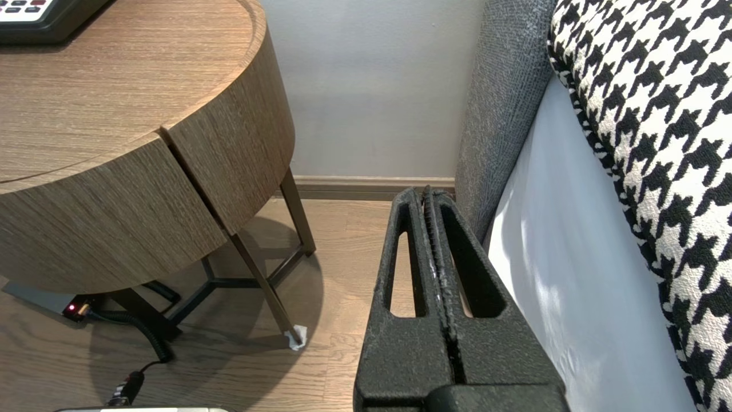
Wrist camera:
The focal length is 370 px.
Input: From where this photo was taken, how far away is pixel <542, 290>? No need to be exact.
Output: About 29 cm
Input: Measure the straight-line distance from pixel <542, 290> to pixel <183, 364>. No need to be exact.
Output: About 71 cm
Input: Tell me how much more distant pixel <119, 318> is than pixel <74, 252>. No need to be exact.
Output: About 45 cm
Input: How far back from the lens is pixel <569, 165>? No need to be exact.
Output: About 27 cm
Input: Work out how far pixel <597, 311> is from pixel <248, 325>. No need to be exact.
Output: About 69 cm
